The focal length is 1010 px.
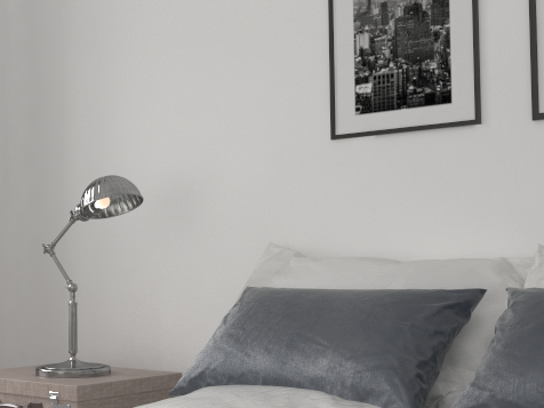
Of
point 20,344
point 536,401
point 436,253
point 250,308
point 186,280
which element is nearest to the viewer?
point 536,401

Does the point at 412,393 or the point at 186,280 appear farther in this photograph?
the point at 186,280

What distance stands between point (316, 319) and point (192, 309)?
3.69 ft

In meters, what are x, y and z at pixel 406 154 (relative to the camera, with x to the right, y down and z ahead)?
(0.44, -0.16, 3.36)

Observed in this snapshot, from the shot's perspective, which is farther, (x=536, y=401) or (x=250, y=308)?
(x=250, y=308)

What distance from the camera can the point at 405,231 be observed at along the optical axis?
3352mm

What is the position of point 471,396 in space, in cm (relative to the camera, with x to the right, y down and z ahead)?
(47, 45, 243)

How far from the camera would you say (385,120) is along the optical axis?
340 centimetres

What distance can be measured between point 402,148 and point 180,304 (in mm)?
1119

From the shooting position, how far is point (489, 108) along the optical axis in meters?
3.19

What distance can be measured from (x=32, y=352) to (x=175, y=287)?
0.91 metres

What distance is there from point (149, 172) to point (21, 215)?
0.82 meters

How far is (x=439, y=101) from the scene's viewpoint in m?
3.29

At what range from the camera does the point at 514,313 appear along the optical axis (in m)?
2.58

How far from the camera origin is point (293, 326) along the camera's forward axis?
286 centimetres

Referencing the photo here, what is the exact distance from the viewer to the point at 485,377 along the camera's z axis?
2.44 meters

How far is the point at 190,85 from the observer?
12.9 ft

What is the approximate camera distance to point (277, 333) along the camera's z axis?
2868 millimetres

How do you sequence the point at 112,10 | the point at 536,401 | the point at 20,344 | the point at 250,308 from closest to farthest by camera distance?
the point at 536,401 < the point at 250,308 < the point at 112,10 < the point at 20,344

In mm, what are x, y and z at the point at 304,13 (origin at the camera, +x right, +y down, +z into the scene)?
(113, -677, 3627)

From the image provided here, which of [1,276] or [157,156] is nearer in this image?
[157,156]

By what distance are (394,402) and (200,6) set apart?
1947mm

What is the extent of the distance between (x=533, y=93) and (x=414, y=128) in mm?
401
